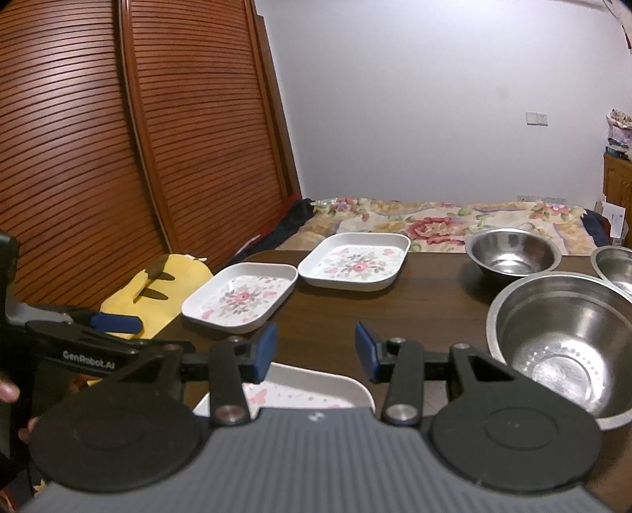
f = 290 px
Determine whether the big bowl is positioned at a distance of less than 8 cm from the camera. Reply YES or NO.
NO
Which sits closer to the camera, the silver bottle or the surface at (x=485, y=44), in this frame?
silver bottle not found
